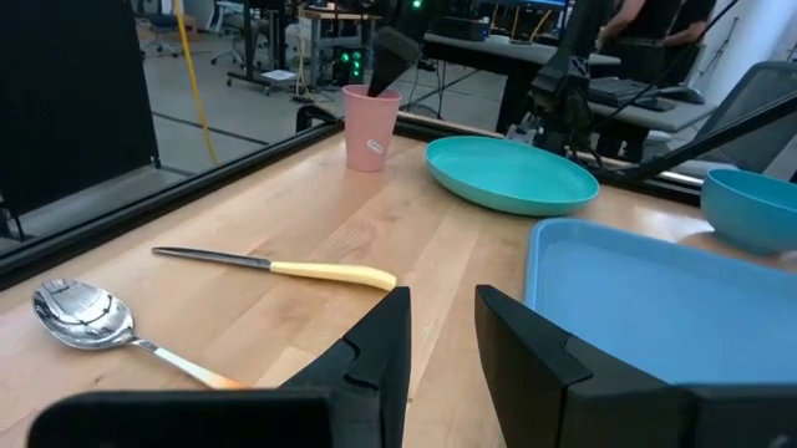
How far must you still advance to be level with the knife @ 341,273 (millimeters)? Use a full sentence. In the pointing direction, the distance still to close between the jaws and the knife @ 341,273 is 218 mm.
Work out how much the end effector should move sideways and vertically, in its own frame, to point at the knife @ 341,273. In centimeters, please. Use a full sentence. The in-plane displacement from the gripper axis to the knife @ 341,273 amounts to 6.3 cm left and 10.1 cm down.
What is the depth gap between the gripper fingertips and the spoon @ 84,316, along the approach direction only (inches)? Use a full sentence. For the fingertips to be even with the spoon @ 84,316, the arm must advance 4.8 in.
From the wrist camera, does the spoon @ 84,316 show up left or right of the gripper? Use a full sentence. From the hand's current position, the spoon @ 84,316 is to the left.
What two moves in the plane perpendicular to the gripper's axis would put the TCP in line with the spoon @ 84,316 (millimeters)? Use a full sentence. The alignment correction needed for the spoon @ 84,316 in the end effector's frame is 213 mm left and 85 mm down.
